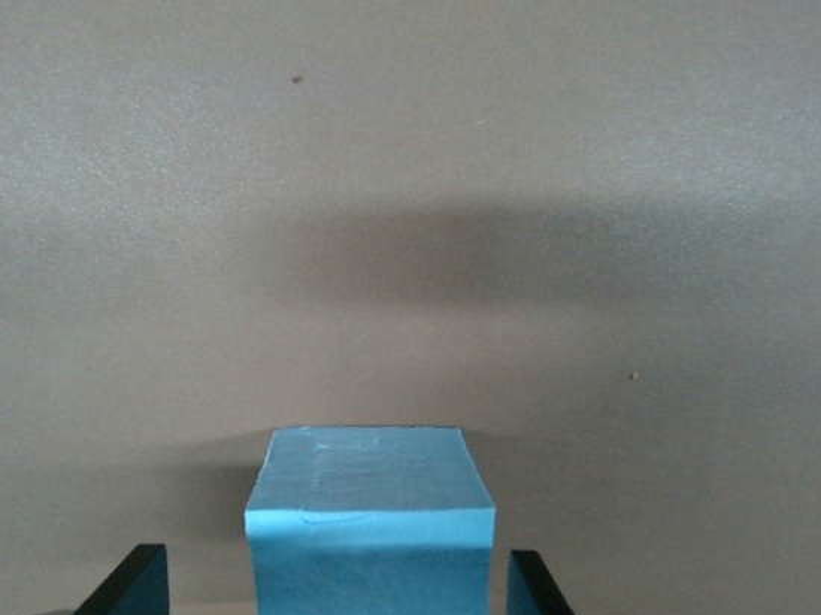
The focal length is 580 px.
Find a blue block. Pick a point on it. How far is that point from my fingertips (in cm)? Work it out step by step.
Where the fingertips would meet: pixel (338, 583), depth: about 16.4 cm
Blue block: pixel (367, 521), depth: about 12.9 cm
Ahead = object depth - fingertip depth = 12.9 - 16.4 = -3.5 cm
Right of the fingertips: about 0.9 cm
Down from the fingertips: about -2.7 cm
Total distance = sqrt(ahead^2 + right^2 + down^2) = sqrt((-3.5)^2 + 0.9^2 + (-2.7)^2) = 4.5 cm
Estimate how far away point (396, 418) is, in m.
0.187
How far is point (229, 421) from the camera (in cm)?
18.5
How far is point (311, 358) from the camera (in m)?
0.181
